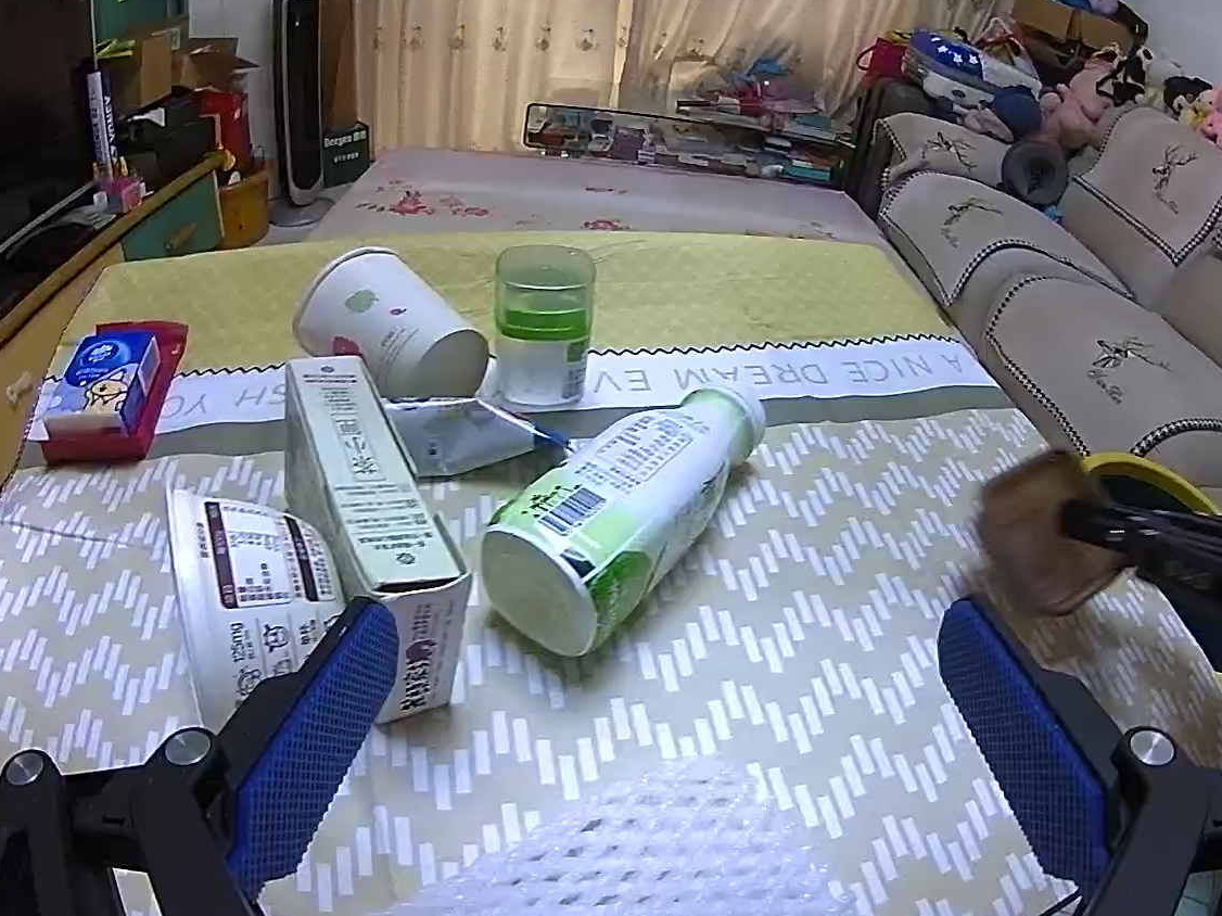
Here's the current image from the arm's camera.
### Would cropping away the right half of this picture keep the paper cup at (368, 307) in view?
yes

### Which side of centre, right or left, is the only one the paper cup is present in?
left

